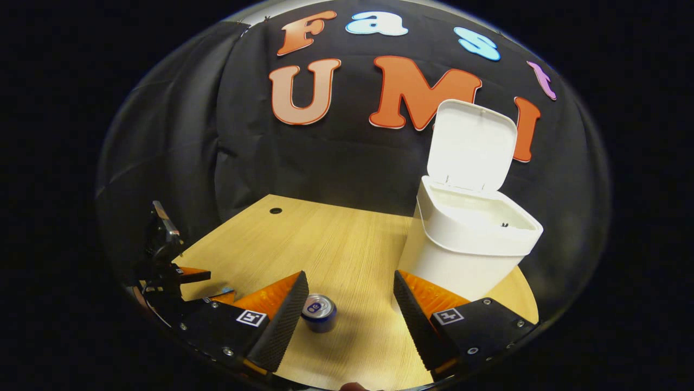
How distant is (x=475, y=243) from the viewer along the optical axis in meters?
0.160

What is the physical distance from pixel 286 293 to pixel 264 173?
67.3 cm

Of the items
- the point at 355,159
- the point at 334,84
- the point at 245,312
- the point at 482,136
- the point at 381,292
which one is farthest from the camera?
the point at 355,159

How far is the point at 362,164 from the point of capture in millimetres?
601

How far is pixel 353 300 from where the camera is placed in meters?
0.323

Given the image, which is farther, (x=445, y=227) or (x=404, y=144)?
(x=404, y=144)

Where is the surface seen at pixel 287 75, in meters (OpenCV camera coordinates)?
(-0.223, -0.517, 0.446)

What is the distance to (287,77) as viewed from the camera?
452 millimetres

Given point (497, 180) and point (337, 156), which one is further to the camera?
point (337, 156)

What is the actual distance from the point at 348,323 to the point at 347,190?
1.720 ft

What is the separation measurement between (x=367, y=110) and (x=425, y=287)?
544 millimetres

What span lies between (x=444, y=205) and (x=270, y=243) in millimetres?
487

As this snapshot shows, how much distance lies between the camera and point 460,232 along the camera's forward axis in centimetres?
16.6

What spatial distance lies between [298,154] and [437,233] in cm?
57.9

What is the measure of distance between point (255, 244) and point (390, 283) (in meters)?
0.404

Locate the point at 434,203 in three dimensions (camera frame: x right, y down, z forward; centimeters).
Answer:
(10.8, 0.5, 20.1)

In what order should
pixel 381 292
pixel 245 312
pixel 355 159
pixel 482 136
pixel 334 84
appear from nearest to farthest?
1. pixel 245 312
2. pixel 482 136
3. pixel 381 292
4. pixel 334 84
5. pixel 355 159

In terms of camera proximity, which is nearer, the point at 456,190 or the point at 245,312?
the point at 245,312

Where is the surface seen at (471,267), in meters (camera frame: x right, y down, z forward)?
(0.167, 0.104, 0.176)

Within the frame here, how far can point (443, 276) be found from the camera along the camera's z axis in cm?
19.9

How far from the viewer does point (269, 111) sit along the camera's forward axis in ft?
1.719

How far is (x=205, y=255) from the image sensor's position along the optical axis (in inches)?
14.18

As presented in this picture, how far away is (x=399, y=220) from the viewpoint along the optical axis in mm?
663
